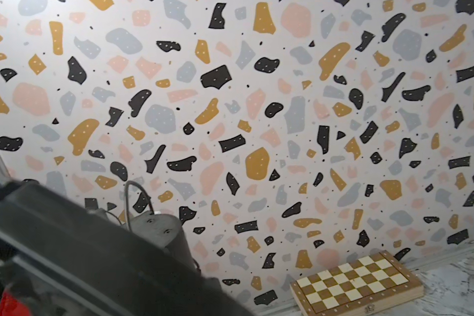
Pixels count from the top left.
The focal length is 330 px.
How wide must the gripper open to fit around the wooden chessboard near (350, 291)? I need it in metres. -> about 0.116 metres
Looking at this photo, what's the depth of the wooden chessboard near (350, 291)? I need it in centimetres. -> about 70.6 centimetres
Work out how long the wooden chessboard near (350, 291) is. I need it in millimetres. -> about 246 millimetres
